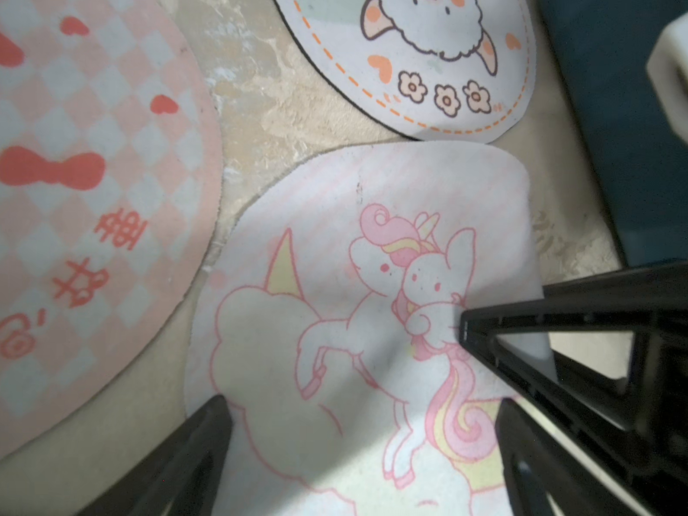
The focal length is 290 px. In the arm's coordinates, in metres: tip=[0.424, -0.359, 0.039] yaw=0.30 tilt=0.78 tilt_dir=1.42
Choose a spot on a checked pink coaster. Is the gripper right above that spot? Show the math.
Checked pink coaster: at (80, 200)
Where the gripper would land: (353, 401)
Gap right in the picture: about -0.087 m
Gap up in the picture: about 0.060 m
Picture right, in the arm's axes = (cos(yaw), sin(yaw)) = (cos(0.30), sin(0.30)) = (0.955, 0.296)
Picture up, in the arm's axes = (-sin(yaw), cos(yaw)) = (-0.296, 0.955)
Move = gap right * picture right + gap up * picture up = -0.087 * (0.955, 0.296) + 0.060 * (-0.296, 0.955) = (-0.101, 0.032) m
Target = tip + move = (0.424, -0.359) + (-0.101, 0.032) = (0.323, -0.327) m
Distance to move = sqrt((-0.101)^2 + 0.032^2) = 0.106 m
Lined up (within 0.02 m)? 0.106 >= 0.02, so no
